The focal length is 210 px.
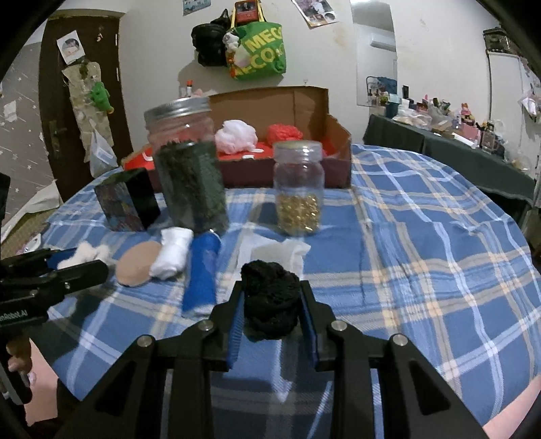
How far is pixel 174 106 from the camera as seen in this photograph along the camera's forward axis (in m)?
0.113

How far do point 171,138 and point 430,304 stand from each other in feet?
0.723

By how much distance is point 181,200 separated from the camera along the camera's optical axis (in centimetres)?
15.8

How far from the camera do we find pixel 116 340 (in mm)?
103

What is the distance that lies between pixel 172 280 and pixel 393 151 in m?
0.499

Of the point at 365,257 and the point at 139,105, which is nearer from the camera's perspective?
the point at 365,257

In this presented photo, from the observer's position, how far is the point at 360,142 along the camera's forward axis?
121.6 centimetres

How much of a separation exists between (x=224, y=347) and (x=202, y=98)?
0.159 metres

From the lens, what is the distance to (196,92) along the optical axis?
1067mm

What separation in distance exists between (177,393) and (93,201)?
463 millimetres

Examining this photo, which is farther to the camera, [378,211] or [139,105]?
[139,105]

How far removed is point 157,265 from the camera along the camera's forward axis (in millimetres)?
141

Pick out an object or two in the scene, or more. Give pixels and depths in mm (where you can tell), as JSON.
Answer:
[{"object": "tall dark-filled jar", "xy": [189, 169], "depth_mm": 145}, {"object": "cardboard box", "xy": [338, 135]}, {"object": "blue rolled cloth", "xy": [201, 277], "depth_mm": 136}, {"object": "cluttered side table", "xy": [440, 135]}, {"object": "patterned tin", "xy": [126, 203], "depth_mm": 188}, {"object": "pale folded cloth", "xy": [273, 253], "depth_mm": 161}]

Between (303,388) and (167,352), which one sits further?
(303,388)

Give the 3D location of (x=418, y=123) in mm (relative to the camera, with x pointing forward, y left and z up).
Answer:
(760, -767, 581)

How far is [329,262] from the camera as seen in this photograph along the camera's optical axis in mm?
155

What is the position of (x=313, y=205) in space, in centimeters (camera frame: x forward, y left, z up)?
(17.3, -3.6, 2.5)

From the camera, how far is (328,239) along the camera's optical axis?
176mm
